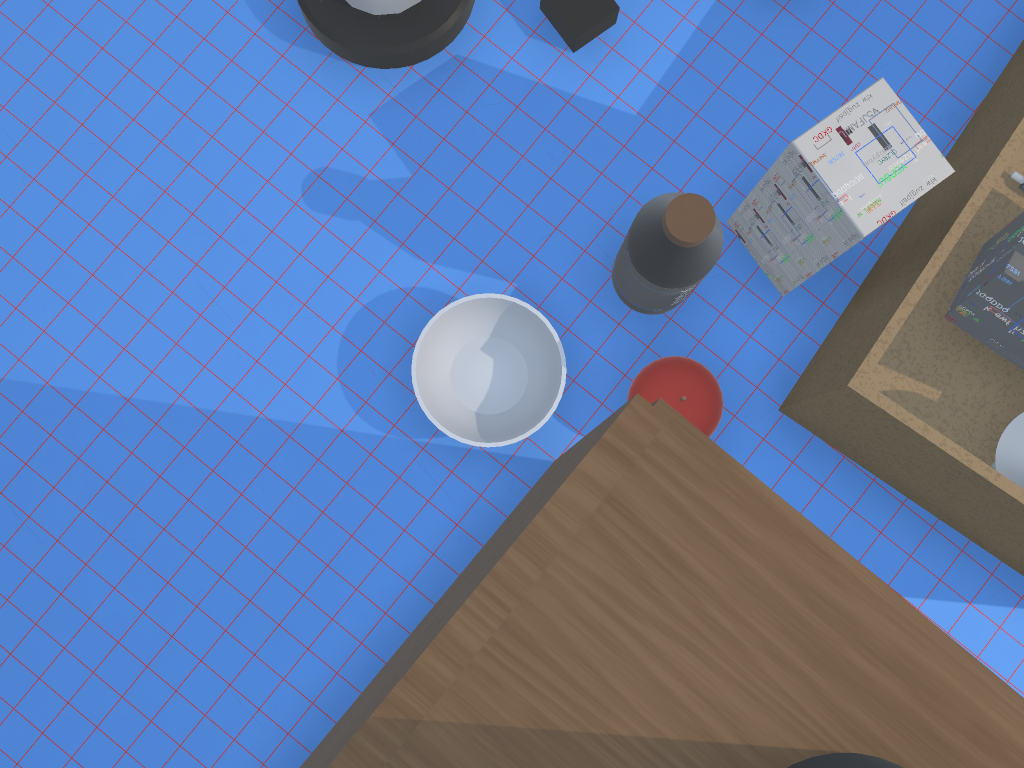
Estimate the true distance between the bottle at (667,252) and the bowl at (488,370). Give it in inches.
~7.4 inches

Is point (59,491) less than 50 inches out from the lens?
Yes

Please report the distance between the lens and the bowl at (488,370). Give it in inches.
~33.8 inches

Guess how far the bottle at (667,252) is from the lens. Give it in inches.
~28.6 inches

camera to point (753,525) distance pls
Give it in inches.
~14.1 inches

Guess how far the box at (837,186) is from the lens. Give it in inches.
~26.9 inches

